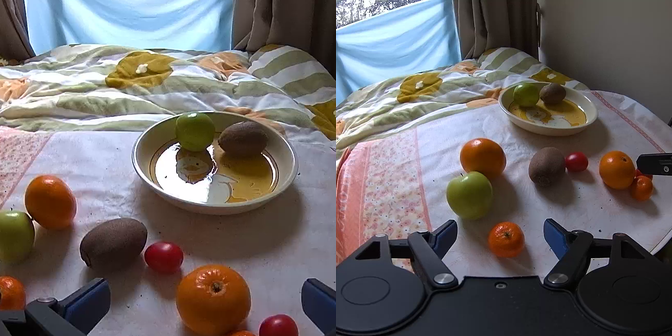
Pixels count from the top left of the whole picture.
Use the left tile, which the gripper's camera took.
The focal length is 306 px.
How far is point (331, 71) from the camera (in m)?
1.32
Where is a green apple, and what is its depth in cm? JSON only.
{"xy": [10, 241], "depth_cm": 25.1}
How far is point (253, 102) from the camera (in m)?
0.88
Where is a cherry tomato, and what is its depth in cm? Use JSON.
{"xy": [164, 257], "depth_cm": 26.8}
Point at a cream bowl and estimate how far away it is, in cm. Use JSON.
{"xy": [285, 187], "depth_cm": 31.9}
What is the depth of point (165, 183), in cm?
36.2
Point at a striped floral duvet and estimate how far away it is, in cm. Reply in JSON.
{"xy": [126, 80], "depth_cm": 97.4}
